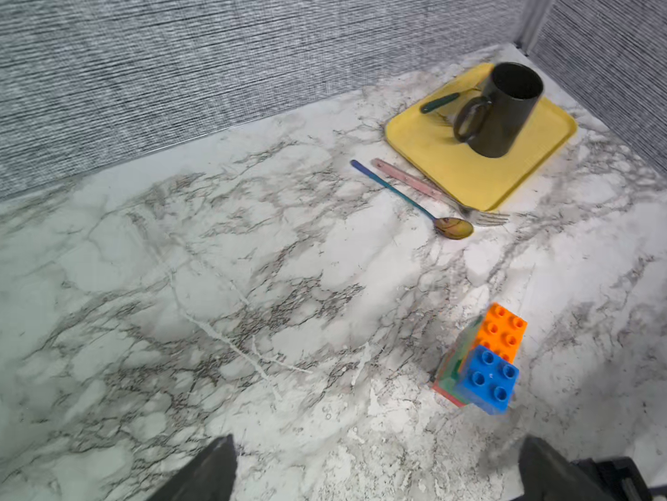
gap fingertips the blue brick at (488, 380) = 139 mm
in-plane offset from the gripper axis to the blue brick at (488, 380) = 79 mm to the right and 64 mm down
